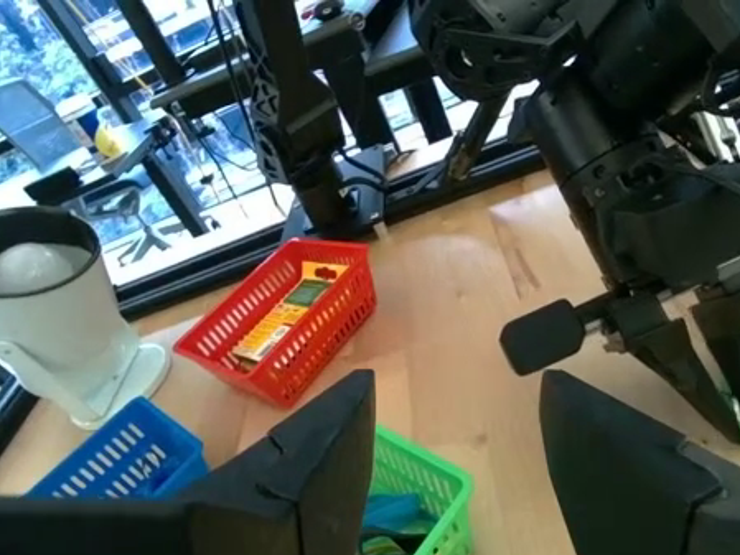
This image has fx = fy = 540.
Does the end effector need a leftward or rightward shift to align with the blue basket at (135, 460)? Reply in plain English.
Looks like left.

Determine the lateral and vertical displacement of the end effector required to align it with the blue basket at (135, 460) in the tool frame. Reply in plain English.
The alignment correction needed for the blue basket at (135, 460) in the tool frame is 219mm to the left and 198mm down.

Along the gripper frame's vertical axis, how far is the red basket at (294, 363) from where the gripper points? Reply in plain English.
In the end effector's frame, the vertical correction needed to align with the red basket at (294, 363) is 132mm down.

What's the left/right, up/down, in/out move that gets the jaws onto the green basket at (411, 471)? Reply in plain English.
8mm to the left, 127mm down and 140mm forward, relative to the hand.

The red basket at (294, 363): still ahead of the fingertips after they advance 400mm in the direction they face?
nope

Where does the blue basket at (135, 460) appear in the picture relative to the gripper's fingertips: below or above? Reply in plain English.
The blue basket at (135, 460) appears below the gripper's fingertips in the picture.

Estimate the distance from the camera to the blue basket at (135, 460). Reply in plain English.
Close to 406mm.

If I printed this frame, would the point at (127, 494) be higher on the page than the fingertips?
Nope.

